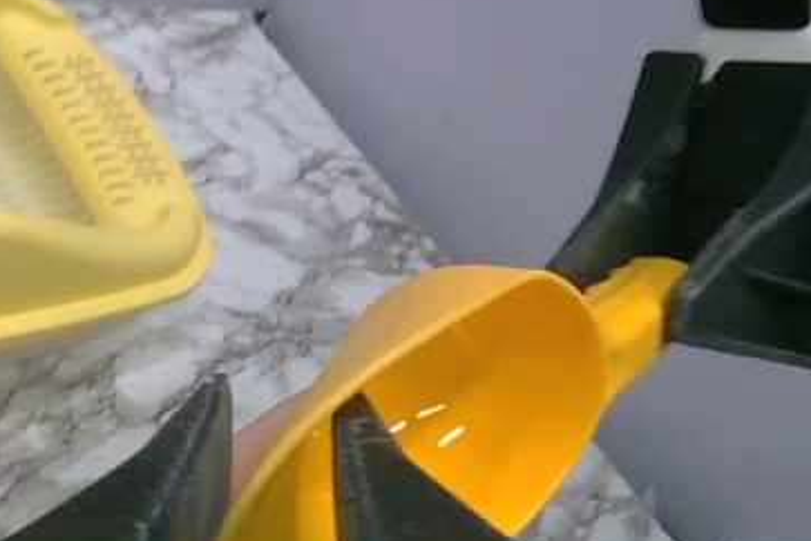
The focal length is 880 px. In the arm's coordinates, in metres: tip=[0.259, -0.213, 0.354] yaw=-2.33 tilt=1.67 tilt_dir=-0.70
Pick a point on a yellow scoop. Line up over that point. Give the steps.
Yellow scoop: at (494, 369)
Spot straight below the gripper: (281, 407)
Offset right in the picture ~ 0.052 m
Offset up in the picture ~ 0.032 m
Picture right, in the arm's axes = (cos(yaw), sin(yaw)) = (cos(-2.33), sin(-2.33)) = (-0.688, -0.725)
Picture up, in the arm's axes = (-sin(yaw), cos(yaw)) = (0.725, -0.688)
Move = offset right * picture right + offset up * picture up = 0.052 * (-0.688, -0.725) + 0.032 * (0.725, -0.688) = (-0.013, -0.060) m
Goal = tip + move = (0.259, -0.213) + (-0.013, -0.060) = (0.246, -0.273) m
Length of the move = sqrt((-0.013)**2 + (-0.060)**2) = 0.061 m
Lined up before moving (within 0.02 m)? 0.061 >= 0.02, so no
